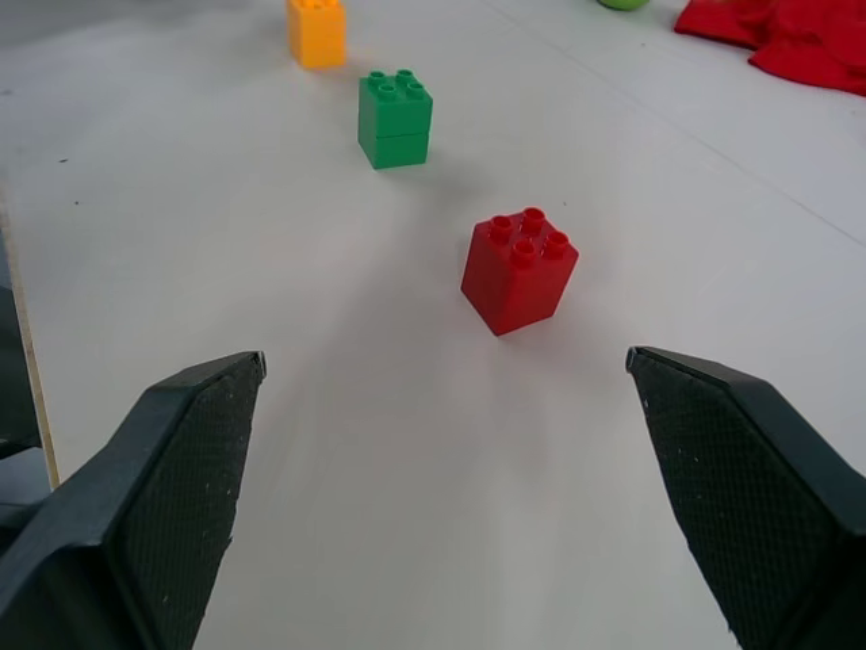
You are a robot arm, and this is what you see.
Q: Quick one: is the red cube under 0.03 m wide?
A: no
